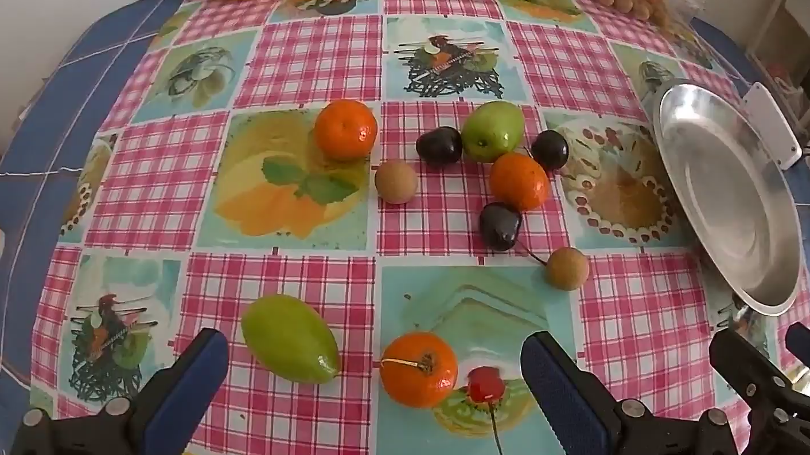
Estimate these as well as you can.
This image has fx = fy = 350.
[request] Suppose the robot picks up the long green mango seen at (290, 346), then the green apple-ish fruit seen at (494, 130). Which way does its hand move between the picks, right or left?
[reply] Right.
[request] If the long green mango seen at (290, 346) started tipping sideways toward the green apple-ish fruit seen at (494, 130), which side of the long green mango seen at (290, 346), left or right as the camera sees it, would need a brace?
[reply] Right.
